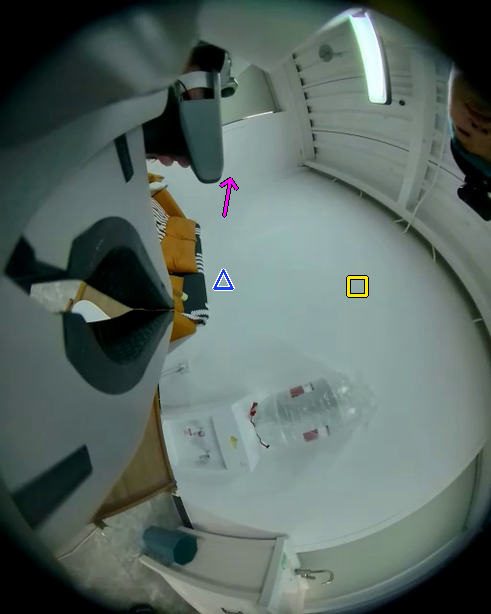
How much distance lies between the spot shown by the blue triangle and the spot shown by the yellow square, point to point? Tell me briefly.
They're about 1.08 m apart.
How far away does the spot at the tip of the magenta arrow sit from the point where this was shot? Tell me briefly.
That's 1.99 m.
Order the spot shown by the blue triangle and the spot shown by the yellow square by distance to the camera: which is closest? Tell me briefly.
The spot shown by the yellow square is nearer the lens.
